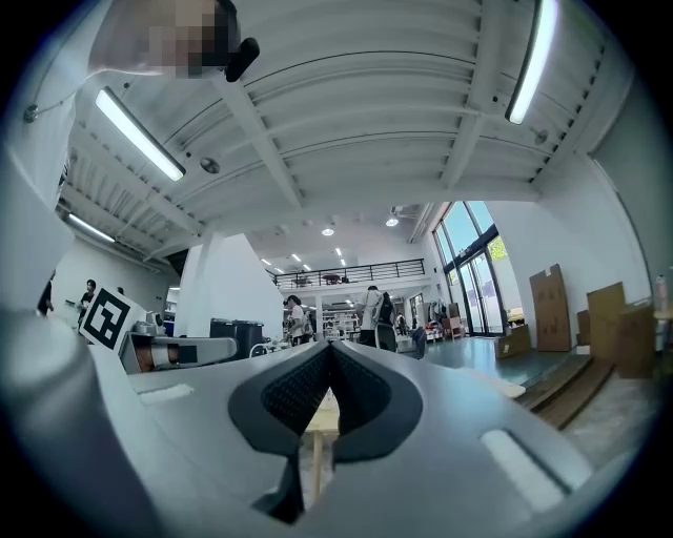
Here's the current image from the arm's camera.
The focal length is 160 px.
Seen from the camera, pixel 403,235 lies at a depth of 736.5 centimeters.
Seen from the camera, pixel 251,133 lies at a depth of 98.2 centimeters.
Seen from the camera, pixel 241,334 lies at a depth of 283.9 centimeters.
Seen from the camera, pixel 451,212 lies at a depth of 473.1 centimeters.
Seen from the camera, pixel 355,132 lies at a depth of 120.5 centimeters.
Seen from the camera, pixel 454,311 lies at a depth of 471.0 centimeters.
